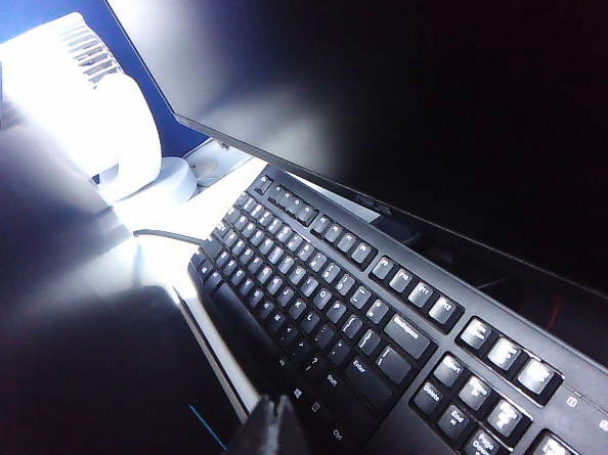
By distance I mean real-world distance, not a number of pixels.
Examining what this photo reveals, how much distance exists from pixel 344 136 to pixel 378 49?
0.068m

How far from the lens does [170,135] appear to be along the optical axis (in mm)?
779

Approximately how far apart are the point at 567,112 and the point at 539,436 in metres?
0.168

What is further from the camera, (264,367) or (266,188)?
(266,188)

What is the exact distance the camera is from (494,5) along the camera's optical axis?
13.1 centimetres

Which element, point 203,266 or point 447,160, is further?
point 203,266

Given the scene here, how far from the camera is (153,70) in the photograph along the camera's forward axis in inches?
16.99

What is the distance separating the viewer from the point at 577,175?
0.146 metres

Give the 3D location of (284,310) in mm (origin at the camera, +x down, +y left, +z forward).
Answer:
(67, 16, 380)

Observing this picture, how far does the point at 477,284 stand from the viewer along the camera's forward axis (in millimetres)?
322

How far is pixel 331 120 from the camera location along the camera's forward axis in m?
0.245

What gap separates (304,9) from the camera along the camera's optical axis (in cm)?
20.0

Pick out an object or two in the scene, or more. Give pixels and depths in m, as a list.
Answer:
- white fan (87, 111): 0.577 m
- black monitor (414, 100): 0.184 m
- separate black keyboard (393, 326): 0.308 m

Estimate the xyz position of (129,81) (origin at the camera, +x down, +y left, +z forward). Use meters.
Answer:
(-0.181, 0.215, 0.581)

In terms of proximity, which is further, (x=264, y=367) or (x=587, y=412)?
(x=264, y=367)

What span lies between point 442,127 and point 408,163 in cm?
3.5

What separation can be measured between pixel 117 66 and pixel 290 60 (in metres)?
0.430

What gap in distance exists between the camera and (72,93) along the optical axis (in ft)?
1.852
